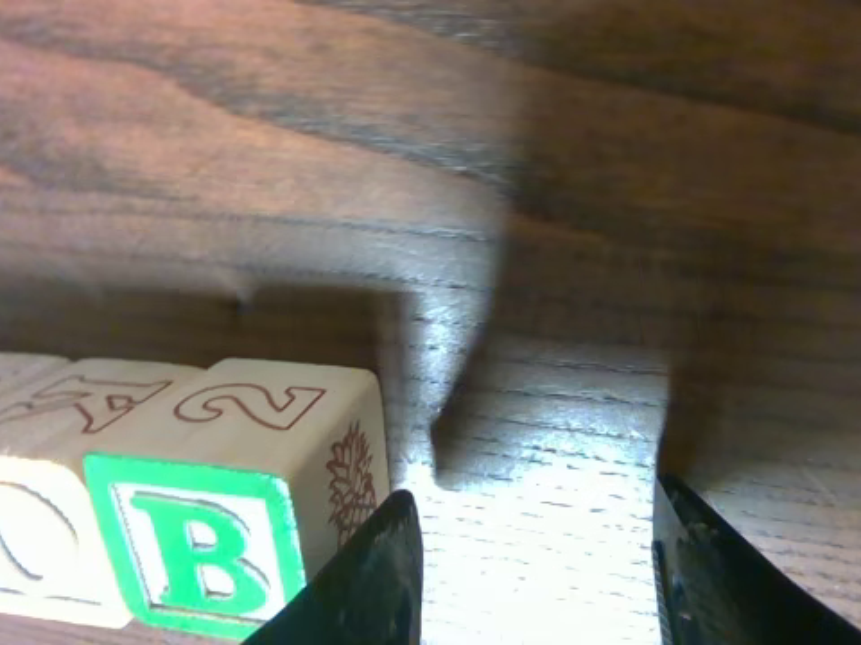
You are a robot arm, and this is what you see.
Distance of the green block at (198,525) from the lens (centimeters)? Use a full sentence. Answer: Relative to the camera, the green block at (198,525) sits at a depth of 7.6 cm.
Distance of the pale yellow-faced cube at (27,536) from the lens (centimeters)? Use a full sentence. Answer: Relative to the camera, the pale yellow-faced cube at (27,536) sits at a depth of 8.2 cm.
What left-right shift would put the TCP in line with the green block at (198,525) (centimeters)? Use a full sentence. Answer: The side offset from the fingertips to the green block at (198,525) works out to 4.2 cm to the left.
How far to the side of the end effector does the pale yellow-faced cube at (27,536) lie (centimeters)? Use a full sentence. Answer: The TCP must translate sideways to align with the pale yellow-faced cube at (27,536), by 7.0 cm to the left.
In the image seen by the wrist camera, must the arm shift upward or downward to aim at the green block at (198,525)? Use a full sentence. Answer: In the wrist camera frame, the gripper points at the green block at (198,525) by going up.
